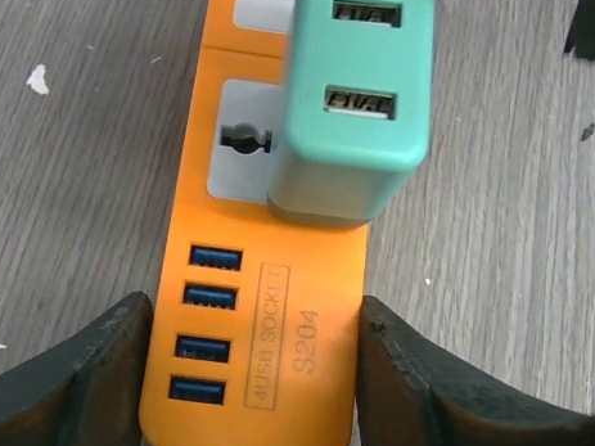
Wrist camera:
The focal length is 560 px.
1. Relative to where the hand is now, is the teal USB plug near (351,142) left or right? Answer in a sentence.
To reach the teal USB plug near (351,142), the hand has to go right.
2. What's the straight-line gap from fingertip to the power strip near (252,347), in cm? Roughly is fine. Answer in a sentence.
The separation between the fingertips and the power strip near (252,347) measures 3 centimetres.
